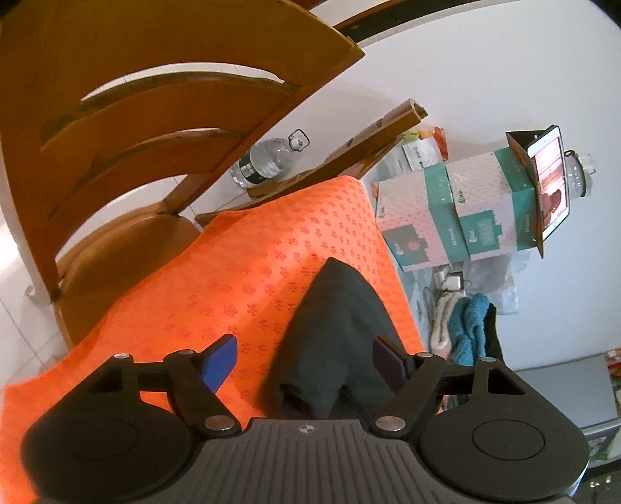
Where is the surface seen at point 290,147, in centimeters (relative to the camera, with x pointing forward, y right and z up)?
(118.4, -7.1, 52.5)

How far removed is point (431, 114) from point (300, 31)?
0.926 meters

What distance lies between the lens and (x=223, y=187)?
1260 mm

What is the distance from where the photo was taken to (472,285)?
0.924m

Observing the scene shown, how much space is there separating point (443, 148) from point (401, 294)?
2.246ft

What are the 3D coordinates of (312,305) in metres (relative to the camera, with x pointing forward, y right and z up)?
(0.265, 0.005, -0.033)

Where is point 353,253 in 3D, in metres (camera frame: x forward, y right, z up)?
(0.422, 0.068, 0.024)

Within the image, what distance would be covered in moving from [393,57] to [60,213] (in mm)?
1183

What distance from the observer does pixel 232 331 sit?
8.78 inches

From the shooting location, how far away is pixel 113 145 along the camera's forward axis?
0.223 metres

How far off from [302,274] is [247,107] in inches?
9.52

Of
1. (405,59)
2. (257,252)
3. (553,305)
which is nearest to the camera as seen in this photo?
(257,252)

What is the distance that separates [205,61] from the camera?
215 millimetres

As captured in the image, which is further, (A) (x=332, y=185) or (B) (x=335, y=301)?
(A) (x=332, y=185)

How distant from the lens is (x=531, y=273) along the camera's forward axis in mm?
1079

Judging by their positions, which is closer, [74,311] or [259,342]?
[259,342]

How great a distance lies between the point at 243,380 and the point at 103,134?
24.9cm

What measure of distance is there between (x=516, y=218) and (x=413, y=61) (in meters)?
0.851

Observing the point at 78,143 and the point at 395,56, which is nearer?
the point at 78,143

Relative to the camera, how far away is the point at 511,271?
33.67 inches

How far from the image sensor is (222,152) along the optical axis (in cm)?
43.8

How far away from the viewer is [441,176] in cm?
48.6

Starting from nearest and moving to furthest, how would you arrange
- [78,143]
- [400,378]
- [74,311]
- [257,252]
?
1. [400,378]
2. [78,143]
3. [257,252]
4. [74,311]
